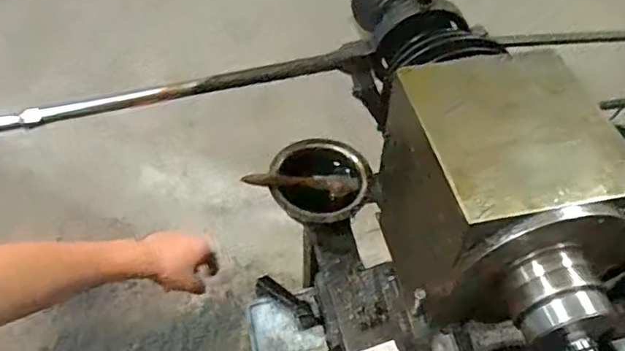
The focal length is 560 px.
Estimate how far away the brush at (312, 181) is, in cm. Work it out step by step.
Edges: (242, 181), (359, 184)
Real size across the line of sight: about 15.2 cm
Size in pixels = sqrt((359 - 242)^2 + (184 - 181)^2) = 117 px
Distance from the camera = focal length * real size / size in pixels = 560 * 15.2 / 117 = 72.8 cm
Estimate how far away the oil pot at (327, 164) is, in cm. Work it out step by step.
Edges: (268, 170), (372, 170)
Real size across the line of sight: about 13.8 cm
Size in pixels = 372 - 268 = 104 px
Distance from the camera = focal length * real size / size in pixels = 560 * 13.8 / 104 = 74.3 cm
